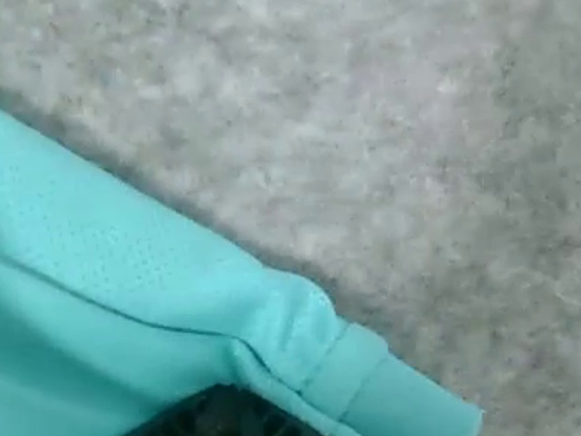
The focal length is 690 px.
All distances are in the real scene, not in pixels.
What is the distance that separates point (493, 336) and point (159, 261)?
6.6 centimetres

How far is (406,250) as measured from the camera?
128 millimetres

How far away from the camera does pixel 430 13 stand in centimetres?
12.6

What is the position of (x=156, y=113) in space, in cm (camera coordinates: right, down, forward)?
(-2.2, -1.7, 11.6)

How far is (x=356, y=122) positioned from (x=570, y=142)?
43 mm

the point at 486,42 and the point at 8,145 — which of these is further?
the point at 486,42

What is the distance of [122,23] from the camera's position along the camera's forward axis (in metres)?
0.113

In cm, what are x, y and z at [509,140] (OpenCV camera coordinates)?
(4.1, -1.4, 13.1)

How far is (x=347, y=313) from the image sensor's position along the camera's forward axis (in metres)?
0.125

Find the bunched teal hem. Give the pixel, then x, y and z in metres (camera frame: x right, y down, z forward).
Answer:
[307,342], at (0.003, 0.021, 0.117)

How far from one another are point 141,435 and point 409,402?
0.046 meters

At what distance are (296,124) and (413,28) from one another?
0.027 meters

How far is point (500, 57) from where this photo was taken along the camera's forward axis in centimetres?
13.0

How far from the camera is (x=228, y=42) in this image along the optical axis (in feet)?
0.386

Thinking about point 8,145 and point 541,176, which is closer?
point 8,145

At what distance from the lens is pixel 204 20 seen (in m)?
0.117

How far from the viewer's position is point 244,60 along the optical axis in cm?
11.9
